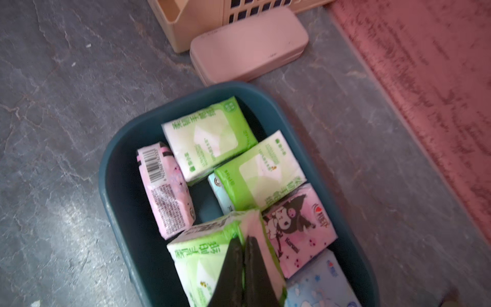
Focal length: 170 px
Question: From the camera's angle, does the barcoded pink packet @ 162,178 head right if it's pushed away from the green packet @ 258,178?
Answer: No

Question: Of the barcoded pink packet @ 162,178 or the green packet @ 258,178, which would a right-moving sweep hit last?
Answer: The green packet

